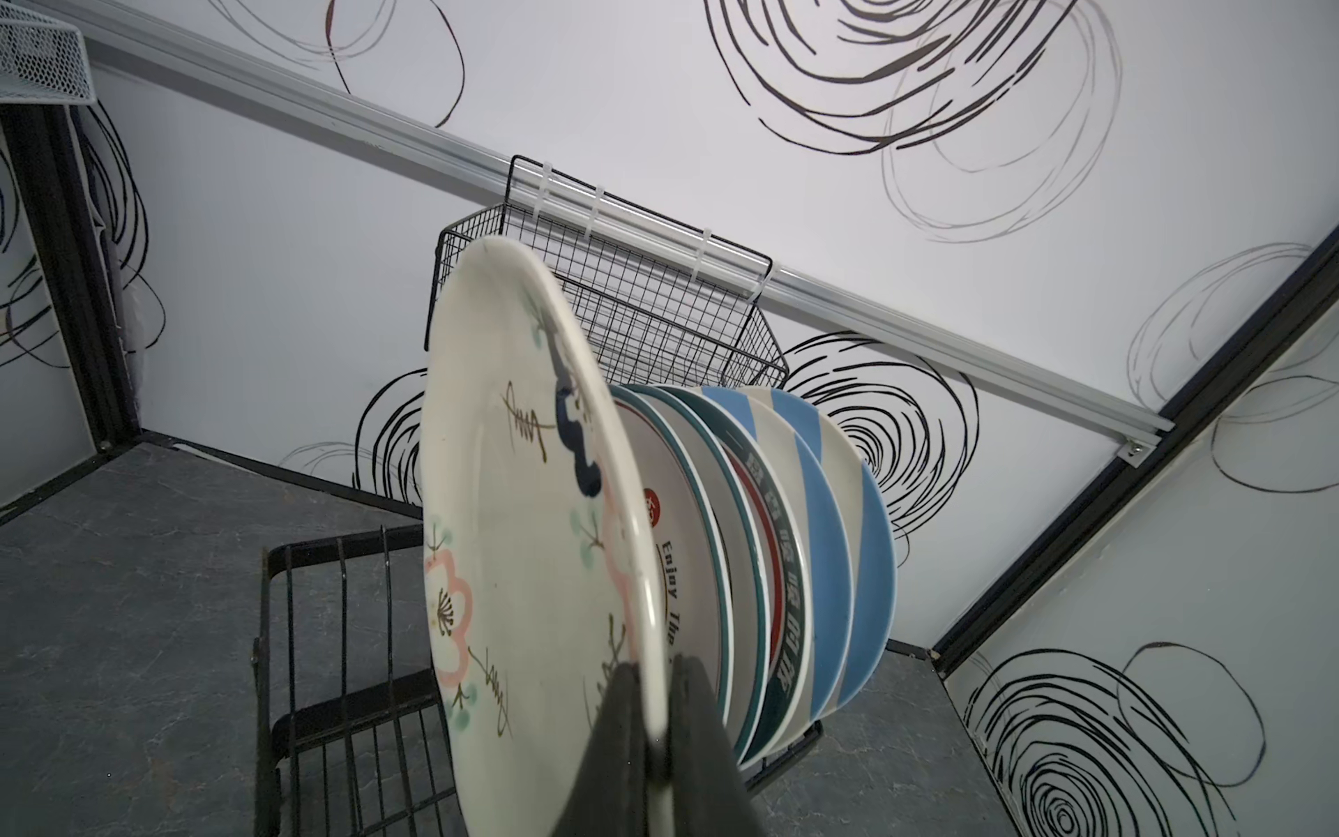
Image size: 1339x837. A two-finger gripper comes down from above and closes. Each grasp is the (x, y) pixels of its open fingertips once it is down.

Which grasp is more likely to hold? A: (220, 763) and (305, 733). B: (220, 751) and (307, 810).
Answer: A

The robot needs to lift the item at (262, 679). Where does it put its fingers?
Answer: [[228, 748], [302, 722]]

